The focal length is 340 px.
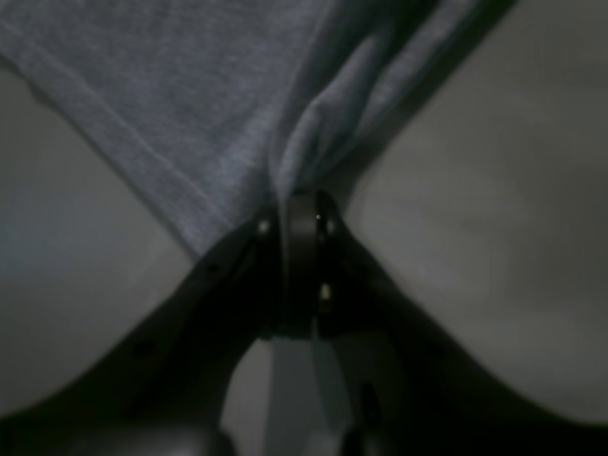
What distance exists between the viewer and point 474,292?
0.385 feet

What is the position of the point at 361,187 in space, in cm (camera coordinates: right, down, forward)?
(2.1, -1.5, 12.7)

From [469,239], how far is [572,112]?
0.05 meters

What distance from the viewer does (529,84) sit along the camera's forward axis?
114 mm

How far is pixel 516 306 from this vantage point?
0.11 m

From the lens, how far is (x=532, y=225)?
11.3cm

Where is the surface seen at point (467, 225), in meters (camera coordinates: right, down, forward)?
(0.057, -0.001, 0.121)

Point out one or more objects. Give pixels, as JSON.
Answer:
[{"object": "T-shirt", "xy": [213, 108]}]

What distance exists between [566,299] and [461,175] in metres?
0.05

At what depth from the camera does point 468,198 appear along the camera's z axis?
12.1cm

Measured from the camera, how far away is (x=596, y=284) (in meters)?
0.10

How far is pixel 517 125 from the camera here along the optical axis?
0.380ft

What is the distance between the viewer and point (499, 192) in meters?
0.12

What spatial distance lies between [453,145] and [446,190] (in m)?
0.02
